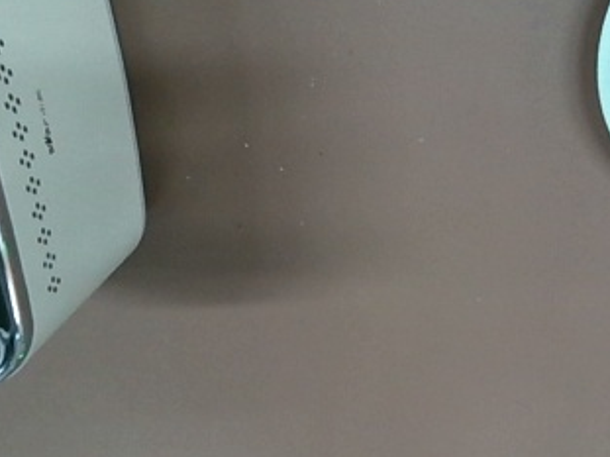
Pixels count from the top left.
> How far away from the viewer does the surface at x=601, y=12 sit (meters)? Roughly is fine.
0.45 meters
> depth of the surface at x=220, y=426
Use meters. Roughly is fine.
0.60 meters
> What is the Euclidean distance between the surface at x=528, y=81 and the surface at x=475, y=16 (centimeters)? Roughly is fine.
5 centimeters
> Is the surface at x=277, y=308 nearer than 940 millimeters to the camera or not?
yes
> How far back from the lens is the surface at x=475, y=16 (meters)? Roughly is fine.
0.46 meters
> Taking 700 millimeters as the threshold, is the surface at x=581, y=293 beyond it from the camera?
no
